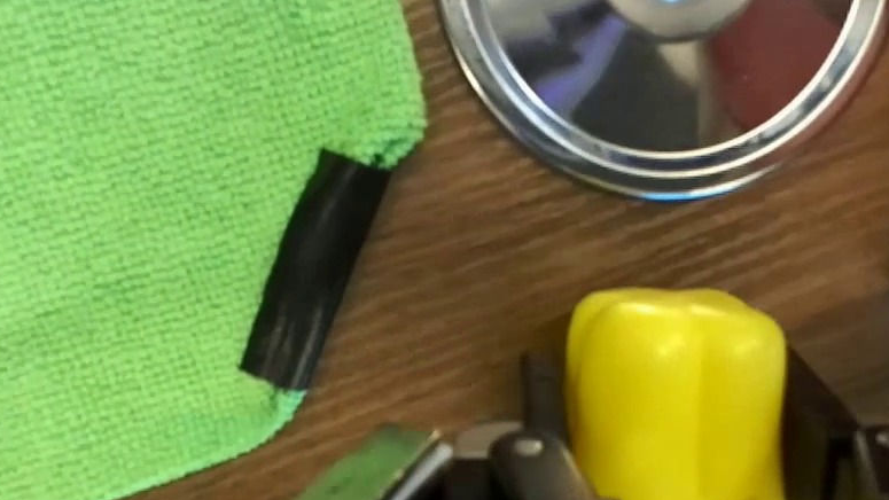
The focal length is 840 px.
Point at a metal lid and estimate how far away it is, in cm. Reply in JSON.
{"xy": [667, 23], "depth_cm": 17.1}
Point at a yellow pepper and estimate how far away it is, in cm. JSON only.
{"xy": [677, 353], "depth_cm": 15.1}
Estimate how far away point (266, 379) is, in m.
0.175
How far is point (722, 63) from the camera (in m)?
0.175
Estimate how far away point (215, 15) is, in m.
0.162
